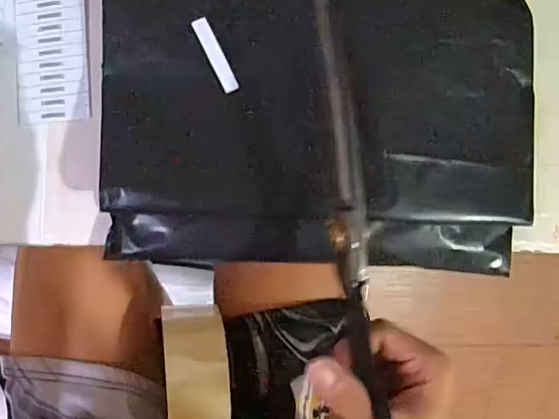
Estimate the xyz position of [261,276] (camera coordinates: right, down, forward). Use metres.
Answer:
(-0.015, 0.057, 0.443)

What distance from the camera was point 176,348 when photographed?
1.246 ft

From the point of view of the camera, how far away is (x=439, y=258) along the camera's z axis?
332 mm

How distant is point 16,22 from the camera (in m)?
0.277

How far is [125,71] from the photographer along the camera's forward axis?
0.279 metres

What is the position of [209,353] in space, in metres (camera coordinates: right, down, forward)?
(-0.052, 0.109, 0.384)

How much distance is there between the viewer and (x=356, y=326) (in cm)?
26.6

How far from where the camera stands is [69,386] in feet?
1.182

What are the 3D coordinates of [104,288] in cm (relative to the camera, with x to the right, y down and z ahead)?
(-13.6, 6.1, 38.9)

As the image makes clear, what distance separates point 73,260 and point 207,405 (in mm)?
152

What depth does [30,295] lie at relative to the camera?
373 mm

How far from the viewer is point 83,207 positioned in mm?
301

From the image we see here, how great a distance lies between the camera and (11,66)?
0.919ft
